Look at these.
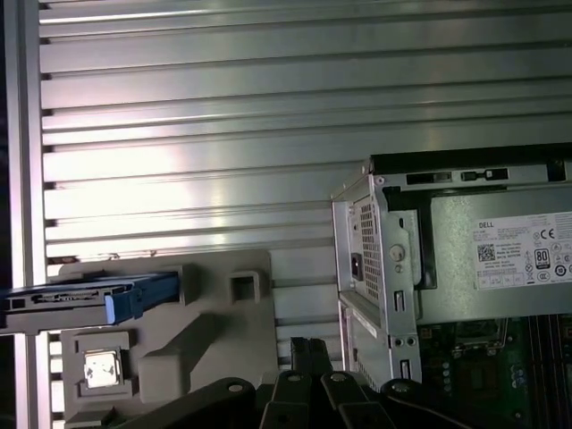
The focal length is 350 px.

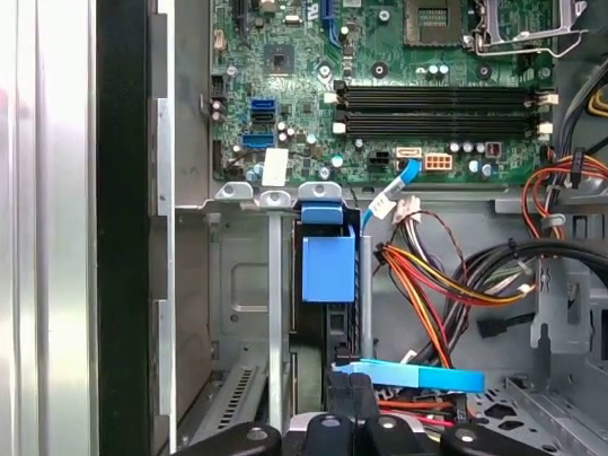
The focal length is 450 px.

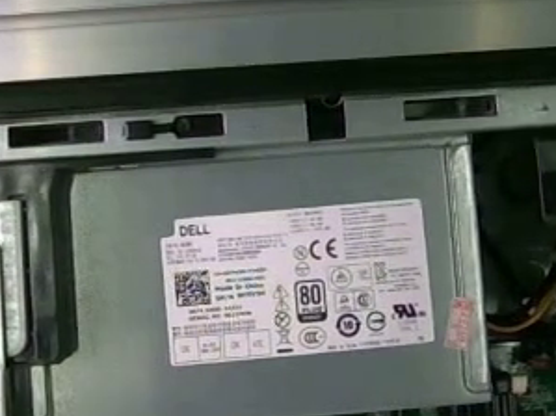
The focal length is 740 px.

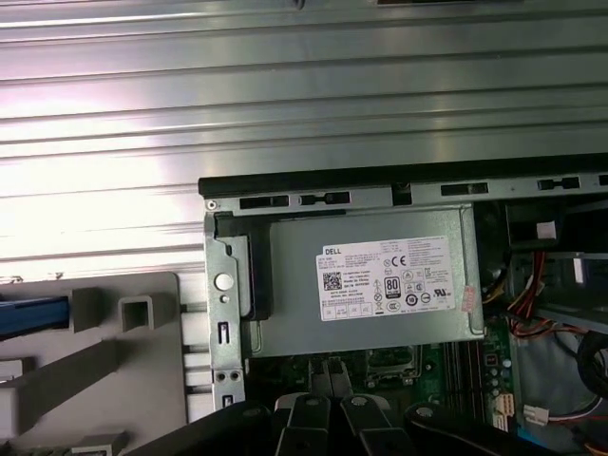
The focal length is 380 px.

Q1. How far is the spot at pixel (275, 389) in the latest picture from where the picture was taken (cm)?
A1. approx. 34.8 cm

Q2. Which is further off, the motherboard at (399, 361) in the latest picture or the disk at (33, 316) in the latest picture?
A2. the motherboard

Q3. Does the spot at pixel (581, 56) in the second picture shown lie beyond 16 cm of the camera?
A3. yes

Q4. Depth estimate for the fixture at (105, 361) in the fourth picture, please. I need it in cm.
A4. approx. 33.8 cm

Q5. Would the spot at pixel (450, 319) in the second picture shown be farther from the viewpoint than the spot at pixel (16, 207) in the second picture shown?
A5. no

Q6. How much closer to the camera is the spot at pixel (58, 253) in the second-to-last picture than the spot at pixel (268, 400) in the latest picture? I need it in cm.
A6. 14.5 cm

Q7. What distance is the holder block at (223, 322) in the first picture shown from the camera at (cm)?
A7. approx. 36.0 cm

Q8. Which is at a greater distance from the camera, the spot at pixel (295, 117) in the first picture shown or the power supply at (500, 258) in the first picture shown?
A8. the spot at pixel (295, 117) in the first picture shown

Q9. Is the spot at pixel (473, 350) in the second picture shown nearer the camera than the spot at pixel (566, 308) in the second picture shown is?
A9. no

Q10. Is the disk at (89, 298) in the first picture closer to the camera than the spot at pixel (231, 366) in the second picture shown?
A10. yes

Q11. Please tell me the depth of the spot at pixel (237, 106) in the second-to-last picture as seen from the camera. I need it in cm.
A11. approx. 20.6 cm

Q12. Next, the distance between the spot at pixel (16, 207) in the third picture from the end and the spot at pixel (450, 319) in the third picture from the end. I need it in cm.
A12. approx. 32.5 cm

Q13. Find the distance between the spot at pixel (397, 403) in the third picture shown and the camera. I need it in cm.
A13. approx. 21.8 cm

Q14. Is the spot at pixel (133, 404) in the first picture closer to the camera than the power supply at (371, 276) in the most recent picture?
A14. no

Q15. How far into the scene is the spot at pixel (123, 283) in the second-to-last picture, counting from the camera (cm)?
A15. approx. 21.1 cm

